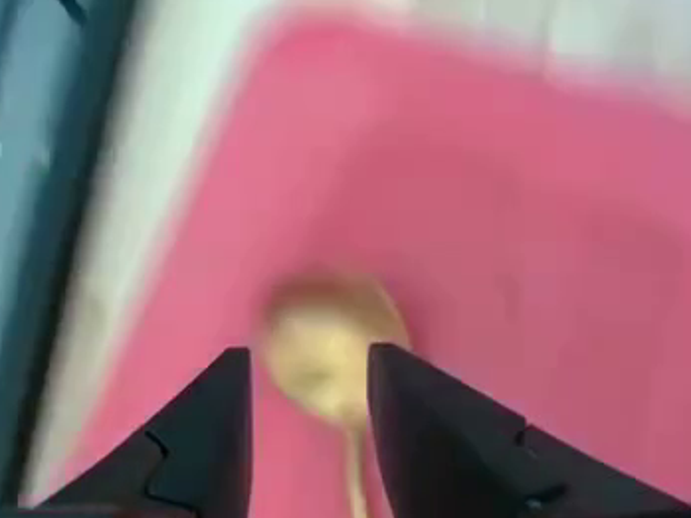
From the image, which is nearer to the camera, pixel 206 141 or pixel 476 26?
pixel 476 26

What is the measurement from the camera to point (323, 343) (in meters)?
0.20

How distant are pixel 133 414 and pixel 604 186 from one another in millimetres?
180

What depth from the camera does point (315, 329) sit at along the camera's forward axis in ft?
0.67

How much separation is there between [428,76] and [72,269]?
160 millimetres

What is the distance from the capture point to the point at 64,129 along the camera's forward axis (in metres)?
0.24

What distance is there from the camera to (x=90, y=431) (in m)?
0.24

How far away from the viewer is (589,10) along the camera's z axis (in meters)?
0.20

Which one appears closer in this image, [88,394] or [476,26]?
[476,26]

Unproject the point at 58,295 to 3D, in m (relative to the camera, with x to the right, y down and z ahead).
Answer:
(-0.120, 0.015, 0.253)

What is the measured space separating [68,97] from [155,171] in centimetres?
4.6

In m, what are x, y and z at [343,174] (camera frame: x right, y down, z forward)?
(-0.002, -0.029, 0.224)

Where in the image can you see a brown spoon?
(333, 352)

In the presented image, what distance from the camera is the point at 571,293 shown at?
19.8 centimetres

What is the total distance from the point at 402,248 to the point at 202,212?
7.8cm

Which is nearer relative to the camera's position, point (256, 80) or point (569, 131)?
point (569, 131)

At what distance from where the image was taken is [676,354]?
0.19 m

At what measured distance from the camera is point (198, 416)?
0.08 metres
